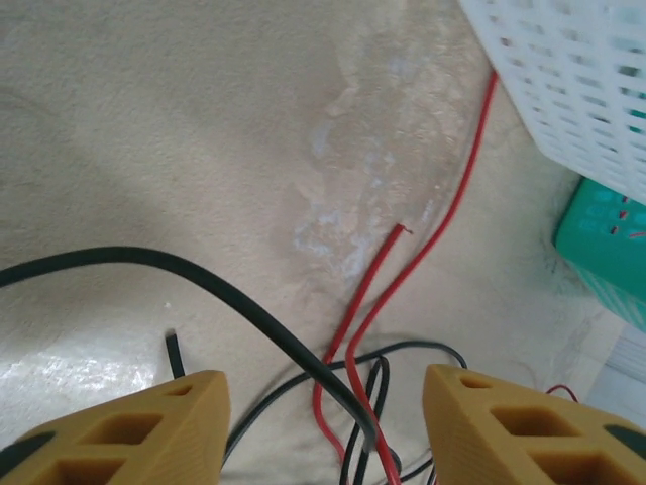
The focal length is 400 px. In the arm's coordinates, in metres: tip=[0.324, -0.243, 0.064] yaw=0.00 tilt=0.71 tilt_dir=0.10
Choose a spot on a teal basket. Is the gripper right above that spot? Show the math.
Teal basket: pixel (600, 237)
Where the gripper would land: (229, 305)
Gap right in the picture ≈ 0.234 m
Gap up in the picture ≈ -0.025 m, after correcting for the viewing angle (in raw pixels, the point is above the landing spot)
Picture right, in the arm's axes = (cos(yaw), sin(yaw)) = (cos(0.00), sin(0.00)) = (1.000, 0.000)
Picture up, in the arm's axes = (-sin(yaw), cos(yaw)) = (0.000, 1.000)
Move = gap right × picture right + gap up × picture up = 0.234 × (1.000, 0.000) + (-0.025) × (0.000, 1.000) = (0.234, -0.025) m
Target = tip + move = (0.324, -0.243) + (0.234, -0.025) = (0.558, -0.268) m
Length of the move = √(0.234² + (-0.025)²) = 0.235 m
Lined up (within 0.02 m)? 0.235 ≥ 0.02, so no
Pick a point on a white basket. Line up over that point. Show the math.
White basket: pixel (568, 58)
Where the gripper would land: (229, 305)
Gap right in the picture ≈ 0.092 m
Gap up in the picture ≈ 0.073 m
Picture right, in the arm's axes = (cos(yaw), sin(yaw)) = (cos(0.00), sin(0.00)) = (1.000, 0.000)
Picture up, in the arm's axes = (-sin(yaw), cos(yaw)) = (0.000, 1.000)
Move = gap right × picture right + gap up × picture up = 0.092 × (1.000, 0.000) + 0.073 × (0.000, 1.000) = (0.092, 0.073) m
Target = tip + move = (0.324, -0.243) + (0.092, 0.073) = (0.416, -0.170) m
Length of the move = √(0.092² + 0.073²) = 0.117 m
Lined up to begin with (within 0.02 m)? 0.117 ≥ 0.02, so no
